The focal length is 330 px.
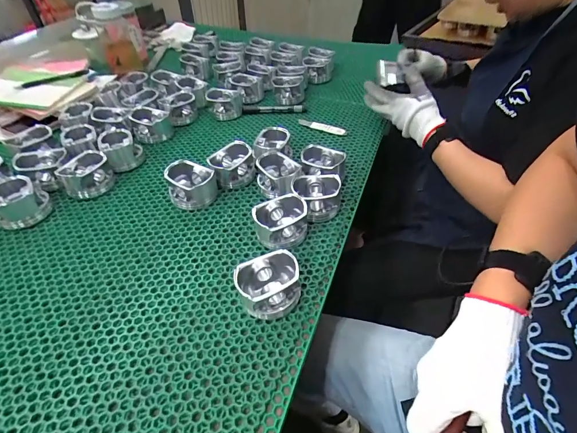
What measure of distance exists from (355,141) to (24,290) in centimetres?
57.7

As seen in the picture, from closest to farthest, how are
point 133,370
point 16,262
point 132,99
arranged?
1. point 133,370
2. point 16,262
3. point 132,99

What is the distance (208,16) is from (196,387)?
1.71 meters

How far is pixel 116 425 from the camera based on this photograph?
327 mm

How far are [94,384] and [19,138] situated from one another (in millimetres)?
522

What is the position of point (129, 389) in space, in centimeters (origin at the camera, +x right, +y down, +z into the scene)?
(-16.4, 17.8, 35.0)

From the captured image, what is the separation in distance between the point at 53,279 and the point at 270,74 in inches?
24.12

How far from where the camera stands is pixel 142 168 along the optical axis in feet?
2.03

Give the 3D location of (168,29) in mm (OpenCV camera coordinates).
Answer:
(-384, -602, 1080)

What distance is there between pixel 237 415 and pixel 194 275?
182 millimetres

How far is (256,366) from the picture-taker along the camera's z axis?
0.36 metres

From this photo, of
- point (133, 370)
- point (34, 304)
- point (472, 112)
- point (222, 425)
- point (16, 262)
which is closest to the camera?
point (222, 425)

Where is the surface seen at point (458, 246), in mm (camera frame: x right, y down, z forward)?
(333, 59, 626)

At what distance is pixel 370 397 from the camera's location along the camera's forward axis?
470 millimetres

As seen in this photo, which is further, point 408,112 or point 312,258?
point 408,112

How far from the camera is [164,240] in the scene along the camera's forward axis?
19.34 inches

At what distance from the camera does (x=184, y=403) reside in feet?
1.11

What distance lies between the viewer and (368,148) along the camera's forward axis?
2.108 feet

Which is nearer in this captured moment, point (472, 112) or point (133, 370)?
point (133, 370)

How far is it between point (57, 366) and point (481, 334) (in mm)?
432

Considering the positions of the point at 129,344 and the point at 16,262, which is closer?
the point at 129,344

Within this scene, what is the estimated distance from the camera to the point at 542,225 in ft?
0.99

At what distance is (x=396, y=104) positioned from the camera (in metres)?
0.60
